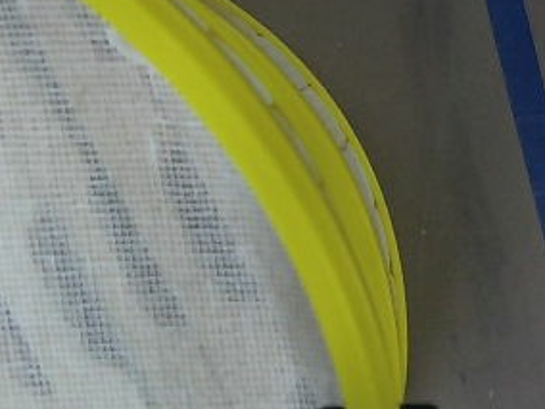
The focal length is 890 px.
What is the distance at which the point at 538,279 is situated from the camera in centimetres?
24.7

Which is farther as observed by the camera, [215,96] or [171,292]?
[171,292]

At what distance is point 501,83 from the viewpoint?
0.240 m

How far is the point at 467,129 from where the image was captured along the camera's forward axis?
24.3 cm

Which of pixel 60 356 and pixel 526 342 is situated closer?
pixel 60 356

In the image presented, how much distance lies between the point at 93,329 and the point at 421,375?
0.391 feet

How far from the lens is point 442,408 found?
0.257 metres

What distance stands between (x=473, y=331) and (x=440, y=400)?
2.2 cm

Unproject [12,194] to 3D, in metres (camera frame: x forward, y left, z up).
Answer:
(0.163, 0.047, 0.002)

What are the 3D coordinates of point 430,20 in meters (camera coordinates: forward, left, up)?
(0.240, -0.044, 0.051)

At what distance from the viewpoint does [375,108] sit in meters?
0.246

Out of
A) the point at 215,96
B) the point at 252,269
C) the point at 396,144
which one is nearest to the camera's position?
the point at 215,96

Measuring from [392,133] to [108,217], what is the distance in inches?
4.24

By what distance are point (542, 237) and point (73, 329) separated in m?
0.136

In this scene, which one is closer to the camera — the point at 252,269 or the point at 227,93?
the point at 227,93

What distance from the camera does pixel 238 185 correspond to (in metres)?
0.153

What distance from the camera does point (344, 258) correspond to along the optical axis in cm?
12.6

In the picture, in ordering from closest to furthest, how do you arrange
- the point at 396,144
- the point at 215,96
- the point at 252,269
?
the point at 215,96 < the point at 252,269 < the point at 396,144

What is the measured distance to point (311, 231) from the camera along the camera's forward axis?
0.123m

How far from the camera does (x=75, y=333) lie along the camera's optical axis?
0.552 feet

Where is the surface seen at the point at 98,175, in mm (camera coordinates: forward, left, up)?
(160, 31, 5)

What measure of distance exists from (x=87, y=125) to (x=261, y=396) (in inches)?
2.28
